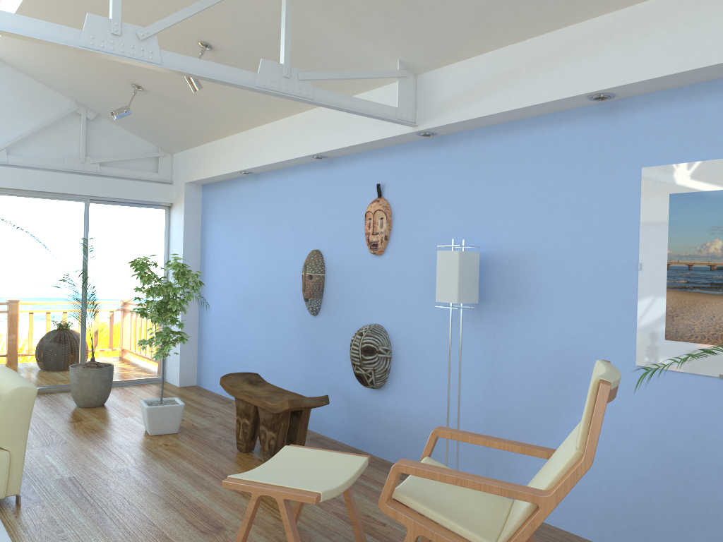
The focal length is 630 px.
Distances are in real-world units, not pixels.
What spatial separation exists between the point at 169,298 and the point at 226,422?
1.19 metres

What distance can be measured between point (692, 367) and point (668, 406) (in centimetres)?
22

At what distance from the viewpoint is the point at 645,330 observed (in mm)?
2934

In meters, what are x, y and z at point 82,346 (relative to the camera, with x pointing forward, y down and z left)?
(6.46, 0.78, 2.88)

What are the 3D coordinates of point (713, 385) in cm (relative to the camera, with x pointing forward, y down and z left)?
(270, 50, -152)

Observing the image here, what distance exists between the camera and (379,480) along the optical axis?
3.94 metres

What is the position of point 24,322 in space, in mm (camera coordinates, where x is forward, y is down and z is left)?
(6133, 501, 3302)

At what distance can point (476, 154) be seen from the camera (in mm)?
3779

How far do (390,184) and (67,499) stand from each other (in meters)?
2.78

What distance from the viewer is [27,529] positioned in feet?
10.1

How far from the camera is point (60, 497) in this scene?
3.51 metres

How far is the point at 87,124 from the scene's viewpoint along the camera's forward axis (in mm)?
6485

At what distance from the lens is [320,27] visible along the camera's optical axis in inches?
148

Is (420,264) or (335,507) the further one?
(420,264)

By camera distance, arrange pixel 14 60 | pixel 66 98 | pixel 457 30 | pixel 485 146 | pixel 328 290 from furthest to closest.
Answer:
pixel 66 98 → pixel 14 60 → pixel 328 290 → pixel 485 146 → pixel 457 30

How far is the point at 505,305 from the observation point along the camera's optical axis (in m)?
3.59

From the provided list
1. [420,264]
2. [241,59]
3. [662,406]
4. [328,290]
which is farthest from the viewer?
[328,290]

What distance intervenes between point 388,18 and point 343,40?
1.41 ft

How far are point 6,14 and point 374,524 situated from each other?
288cm

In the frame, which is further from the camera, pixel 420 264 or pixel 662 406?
pixel 420 264

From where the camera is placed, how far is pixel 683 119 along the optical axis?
9.28 feet

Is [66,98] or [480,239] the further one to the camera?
[66,98]

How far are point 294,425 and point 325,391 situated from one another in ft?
2.44
